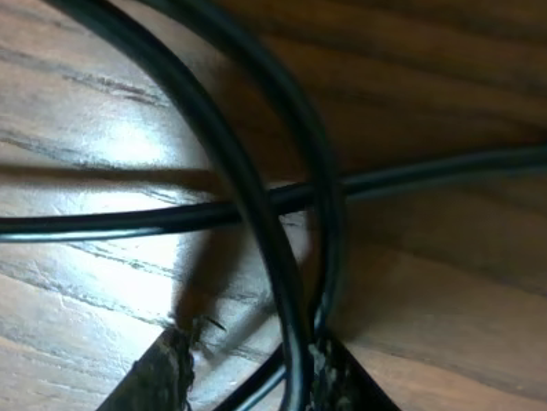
**Question:** Of pixel (440, 73) and pixel (101, 324), which one is farther from the camera? Reply in plain English.
**Answer:** Pixel (101, 324) is further.

**Question:** Of pixel (481, 17) and pixel (116, 313), which one is farther from the camera? Reply in plain English.
**Answer:** Pixel (116, 313) is further.

**Question:** Of pixel (414, 393) and pixel (142, 137), which one is farther from the camera? Reply in plain English.
**Answer:** Pixel (414, 393) is further.

**Question:** Need depth of pixel (35, 283) from the camera. Reply in plain English.
**Answer:** Its depth is about 0.093 meters.

**Question:** need distance pixel (414, 393) to pixel (440, 73)
Reply in plain English.
**Answer:** That's roughly 0.072 meters.

